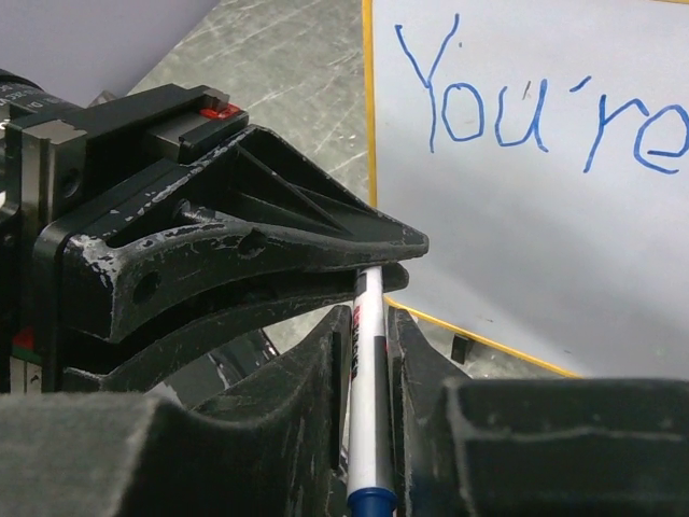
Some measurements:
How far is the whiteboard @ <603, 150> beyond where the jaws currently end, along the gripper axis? Around 12.7 cm.
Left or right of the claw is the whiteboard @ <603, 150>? Right.
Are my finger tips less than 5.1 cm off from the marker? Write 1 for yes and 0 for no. 0
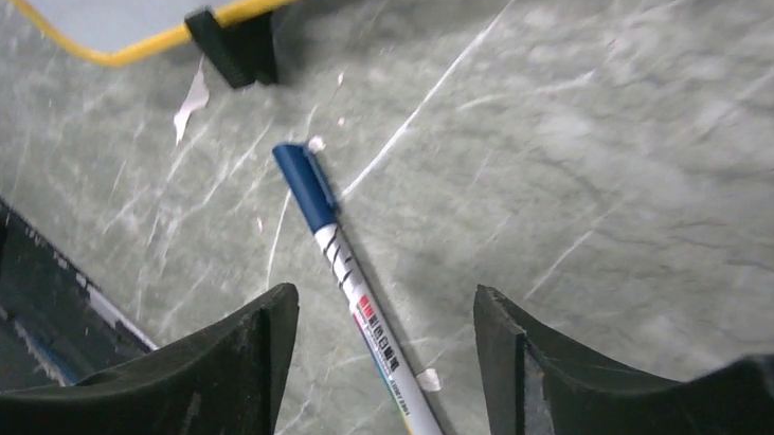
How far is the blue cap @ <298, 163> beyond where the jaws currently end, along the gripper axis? Around 6.4 cm.
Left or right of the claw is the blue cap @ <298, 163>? Left.
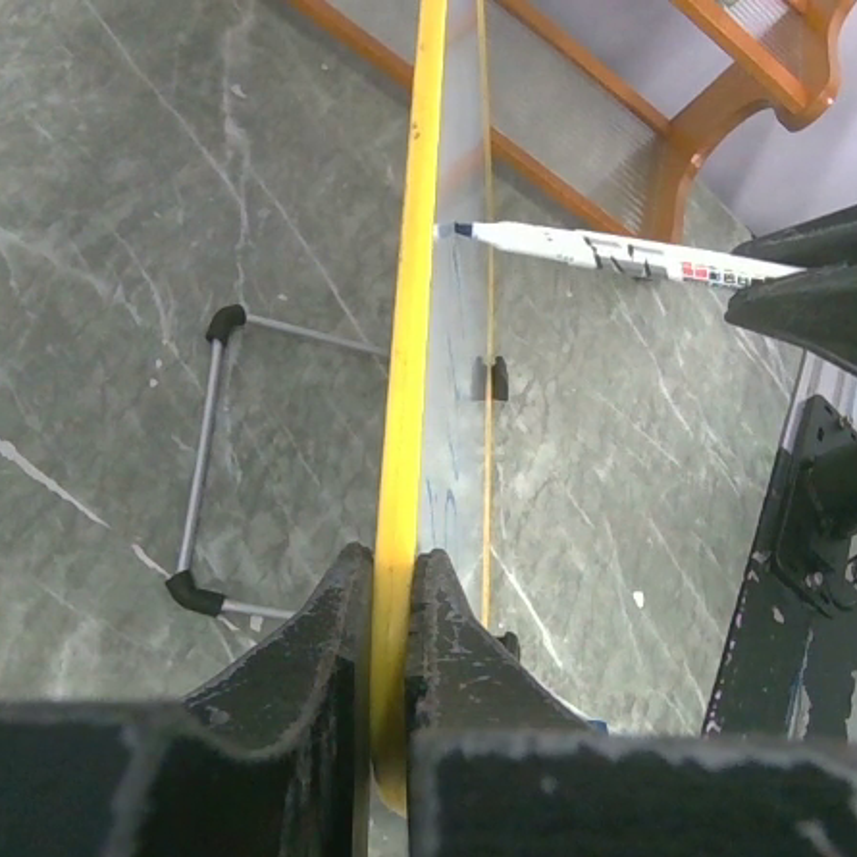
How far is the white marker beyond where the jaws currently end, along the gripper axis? Around 11.5 cm.
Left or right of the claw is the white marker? Right.
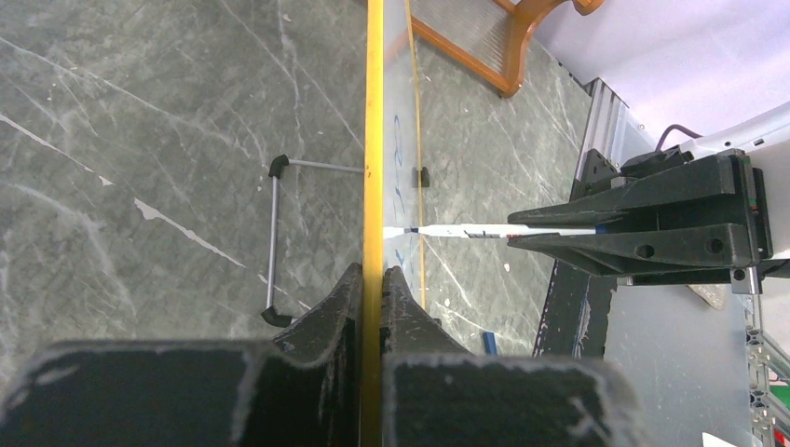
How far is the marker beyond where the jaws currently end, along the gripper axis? Around 9.2 cm.
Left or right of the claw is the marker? Right.
